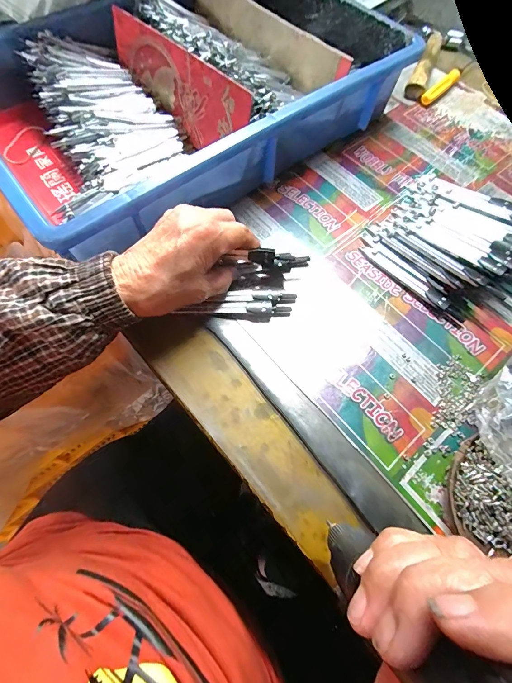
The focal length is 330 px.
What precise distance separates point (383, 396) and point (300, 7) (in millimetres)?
492

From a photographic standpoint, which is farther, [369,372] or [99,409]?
[99,409]

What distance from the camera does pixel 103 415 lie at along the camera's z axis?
61.0cm

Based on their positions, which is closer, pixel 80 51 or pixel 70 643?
pixel 70 643

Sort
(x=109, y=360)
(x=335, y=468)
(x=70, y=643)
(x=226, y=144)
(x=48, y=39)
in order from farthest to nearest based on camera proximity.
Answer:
(x=109, y=360)
(x=48, y=39)
(x=226, y=144)
(x=335, y=468)
(x=70, y=643)

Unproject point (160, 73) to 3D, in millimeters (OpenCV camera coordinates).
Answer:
(-105, -296, 363)

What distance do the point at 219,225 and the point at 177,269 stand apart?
0.04m

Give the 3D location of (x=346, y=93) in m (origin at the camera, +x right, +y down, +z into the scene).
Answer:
(0.089, -0.244, 0.323)

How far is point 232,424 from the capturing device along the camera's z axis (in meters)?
0.26

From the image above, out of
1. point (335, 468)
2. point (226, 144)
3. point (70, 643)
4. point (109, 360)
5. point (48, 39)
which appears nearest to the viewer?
point (70, 643)

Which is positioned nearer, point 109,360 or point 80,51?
point 80,51

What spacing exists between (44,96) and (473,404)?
508 mm

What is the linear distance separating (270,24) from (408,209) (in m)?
0.25

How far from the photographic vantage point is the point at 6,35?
1.109 feet

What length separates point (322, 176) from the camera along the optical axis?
0.37 meters

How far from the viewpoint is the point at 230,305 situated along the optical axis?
0.29 metres

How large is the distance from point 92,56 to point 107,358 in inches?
15.29

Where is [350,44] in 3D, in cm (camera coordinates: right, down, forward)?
(11.4, -35.8, 39.7)

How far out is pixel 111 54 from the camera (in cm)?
38.9

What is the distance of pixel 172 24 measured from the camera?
34.6 cm

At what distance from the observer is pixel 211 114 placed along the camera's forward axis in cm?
33.8

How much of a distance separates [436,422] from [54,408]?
0.53 meters

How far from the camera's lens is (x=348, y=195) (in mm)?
361
